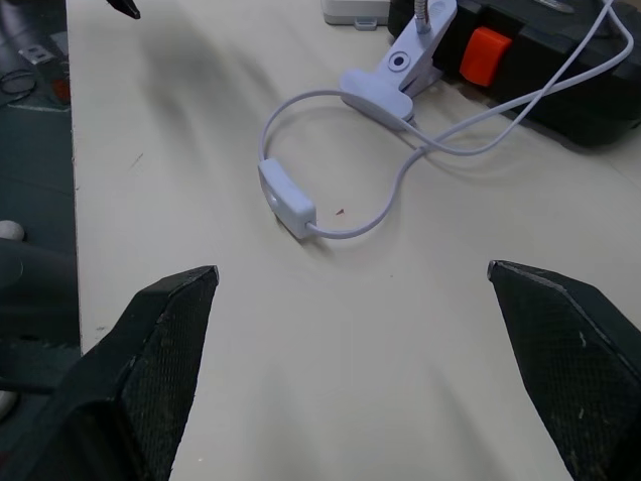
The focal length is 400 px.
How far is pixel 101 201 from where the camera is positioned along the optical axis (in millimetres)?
262

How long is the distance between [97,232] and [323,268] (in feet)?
0.473

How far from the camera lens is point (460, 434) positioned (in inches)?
7.56

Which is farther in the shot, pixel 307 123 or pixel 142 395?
pixel 307 123

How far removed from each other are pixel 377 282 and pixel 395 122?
143mm

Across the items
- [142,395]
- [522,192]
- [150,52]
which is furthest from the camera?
[150,52]

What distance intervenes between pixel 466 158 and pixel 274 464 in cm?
24.8

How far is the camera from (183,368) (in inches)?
3.06

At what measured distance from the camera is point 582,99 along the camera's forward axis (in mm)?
290

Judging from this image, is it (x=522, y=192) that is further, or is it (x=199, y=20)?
(x=199, y=20)

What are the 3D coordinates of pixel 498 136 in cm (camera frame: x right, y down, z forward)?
(14.4, -8.4, 32.2)

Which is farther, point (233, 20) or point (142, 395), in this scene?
point (233, 20)

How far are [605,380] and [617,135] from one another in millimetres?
318

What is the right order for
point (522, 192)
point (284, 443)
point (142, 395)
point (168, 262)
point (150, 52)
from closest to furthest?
point (142, 395)
point (284, 443)
point (168, 262)
point (522, 192)
point (150, 52)

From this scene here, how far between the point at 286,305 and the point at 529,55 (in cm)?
25.6

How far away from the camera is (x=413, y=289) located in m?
0.237

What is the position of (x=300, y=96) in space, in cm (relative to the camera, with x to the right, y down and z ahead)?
(-1.7, -12.1, 33.4)

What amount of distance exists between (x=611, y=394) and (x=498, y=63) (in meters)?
0.317

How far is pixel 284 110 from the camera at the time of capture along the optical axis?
329 mm

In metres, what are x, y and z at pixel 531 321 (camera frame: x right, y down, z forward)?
(0.045, 0.017, 0.084)

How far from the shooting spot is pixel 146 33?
38.3cm

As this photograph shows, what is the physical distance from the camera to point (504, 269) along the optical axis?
0.096 metres

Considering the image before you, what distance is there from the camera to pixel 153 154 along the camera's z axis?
28.9 cm
